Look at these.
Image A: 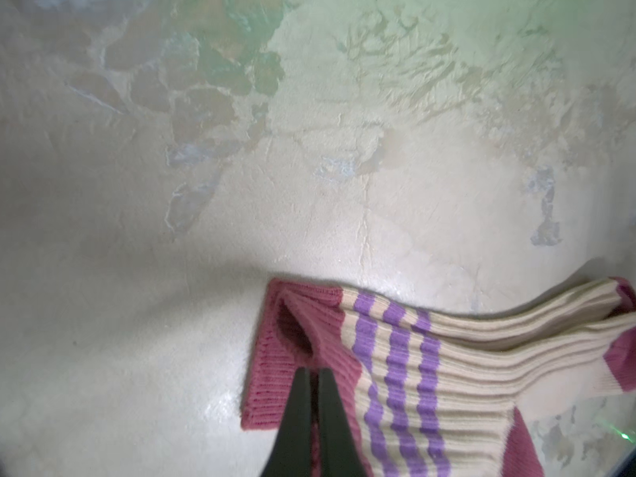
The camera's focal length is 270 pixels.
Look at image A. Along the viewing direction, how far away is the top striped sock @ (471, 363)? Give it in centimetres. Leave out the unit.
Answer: 17.8
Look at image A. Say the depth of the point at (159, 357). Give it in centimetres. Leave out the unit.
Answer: 12.4
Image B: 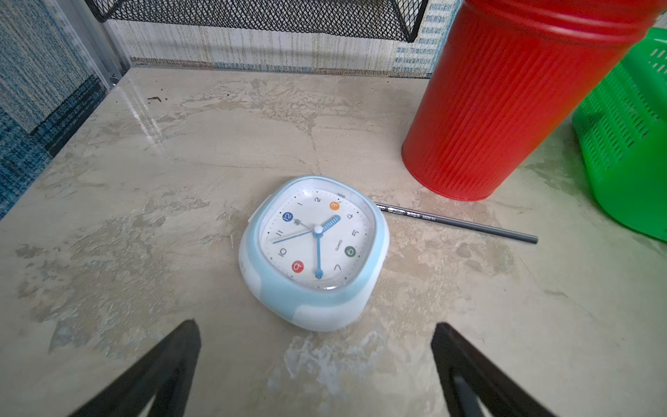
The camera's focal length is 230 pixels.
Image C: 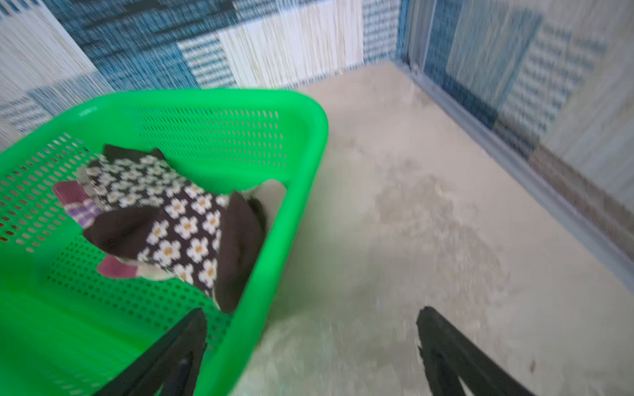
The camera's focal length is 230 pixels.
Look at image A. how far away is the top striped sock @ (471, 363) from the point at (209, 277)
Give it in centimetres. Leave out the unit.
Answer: 17.3
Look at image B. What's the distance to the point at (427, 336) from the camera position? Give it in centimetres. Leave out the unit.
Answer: 15.5
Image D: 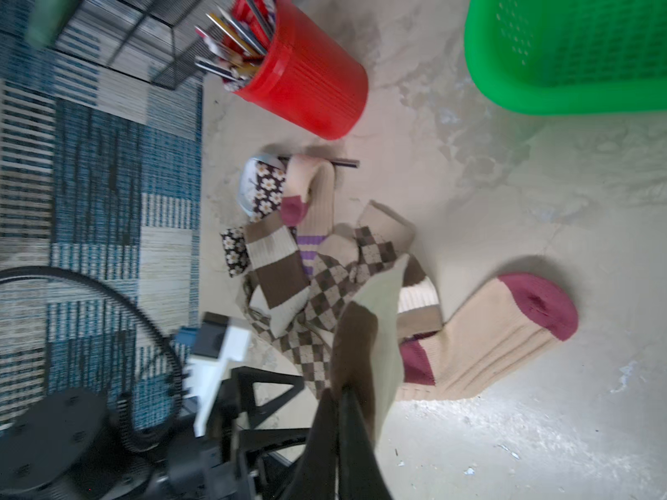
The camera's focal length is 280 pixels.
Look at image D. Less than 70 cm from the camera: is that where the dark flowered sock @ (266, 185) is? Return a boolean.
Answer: True
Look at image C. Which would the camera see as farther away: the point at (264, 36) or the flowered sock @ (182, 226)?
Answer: point at (264, 36)
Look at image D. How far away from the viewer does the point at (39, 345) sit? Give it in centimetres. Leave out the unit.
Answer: 52.0
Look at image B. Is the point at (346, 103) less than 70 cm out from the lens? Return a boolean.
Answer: True
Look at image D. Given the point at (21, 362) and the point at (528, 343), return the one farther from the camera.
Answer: point at (21, 362)
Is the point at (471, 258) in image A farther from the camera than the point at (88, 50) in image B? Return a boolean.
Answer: False
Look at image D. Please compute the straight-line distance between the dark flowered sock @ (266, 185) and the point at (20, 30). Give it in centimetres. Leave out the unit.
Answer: 51.3
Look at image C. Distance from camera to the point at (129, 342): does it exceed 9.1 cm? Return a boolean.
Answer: True
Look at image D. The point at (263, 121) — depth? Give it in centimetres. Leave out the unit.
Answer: 52.4
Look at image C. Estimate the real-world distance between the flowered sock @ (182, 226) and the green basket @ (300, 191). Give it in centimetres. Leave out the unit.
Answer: 12.9
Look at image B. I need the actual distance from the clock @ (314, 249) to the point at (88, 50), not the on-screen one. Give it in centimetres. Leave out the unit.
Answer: 41.5
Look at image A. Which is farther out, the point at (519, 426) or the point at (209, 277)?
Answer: point at (519, 426)
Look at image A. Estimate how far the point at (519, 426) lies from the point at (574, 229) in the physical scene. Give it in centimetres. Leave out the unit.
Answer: 14.7
